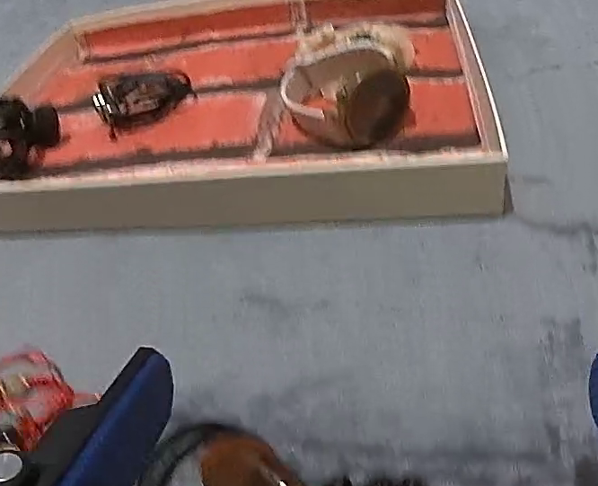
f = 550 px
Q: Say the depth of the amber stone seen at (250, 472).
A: 16.6 cm
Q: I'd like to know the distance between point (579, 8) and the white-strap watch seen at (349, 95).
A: 27.1 cm
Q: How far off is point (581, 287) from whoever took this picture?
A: 20.8 cm
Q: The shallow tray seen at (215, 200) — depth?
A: 25.0 cm
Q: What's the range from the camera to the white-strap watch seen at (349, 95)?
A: 27.3 cm
